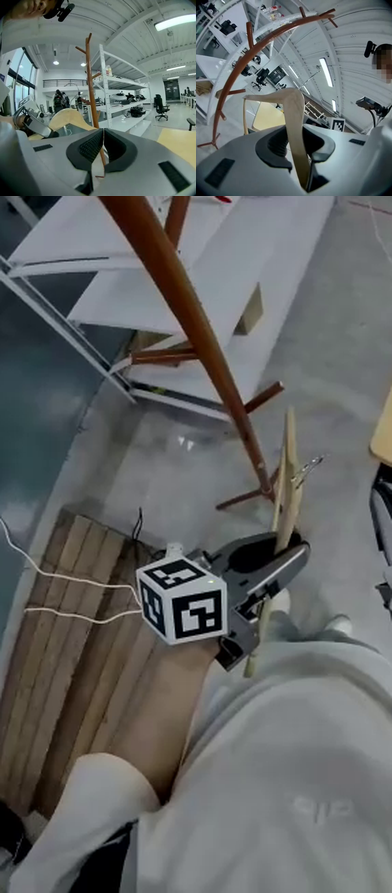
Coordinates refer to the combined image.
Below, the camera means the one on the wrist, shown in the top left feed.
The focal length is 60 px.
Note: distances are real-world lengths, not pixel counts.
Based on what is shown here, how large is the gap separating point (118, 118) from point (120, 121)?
15.2cm

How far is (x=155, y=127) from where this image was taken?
1.16 metres

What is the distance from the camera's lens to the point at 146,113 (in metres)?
1.29

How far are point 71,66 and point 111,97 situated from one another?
6023 mm

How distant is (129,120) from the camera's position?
3.626 feet

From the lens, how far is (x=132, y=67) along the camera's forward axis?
1062 mm

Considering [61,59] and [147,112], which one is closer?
[147,112]

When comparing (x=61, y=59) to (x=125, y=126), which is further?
(x=61, y=59)

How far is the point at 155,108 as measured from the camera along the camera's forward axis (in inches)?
118.08

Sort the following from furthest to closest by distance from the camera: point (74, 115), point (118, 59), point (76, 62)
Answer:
1. point (76, 62)
2. point (118, 59)
3. point (74, 115)

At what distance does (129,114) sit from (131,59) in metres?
2.37

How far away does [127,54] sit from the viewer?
70.38 inches

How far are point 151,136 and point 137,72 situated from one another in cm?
176.5

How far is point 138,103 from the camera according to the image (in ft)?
3.28

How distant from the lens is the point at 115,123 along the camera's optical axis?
3.435 ft

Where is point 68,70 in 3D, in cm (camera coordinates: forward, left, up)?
(550.7, 317.8, 284.3)

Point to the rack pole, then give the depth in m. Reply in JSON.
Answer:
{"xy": [90, 82], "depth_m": 0.358}

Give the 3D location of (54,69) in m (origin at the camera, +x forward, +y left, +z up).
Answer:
(4.936, 4.519, 2.926)
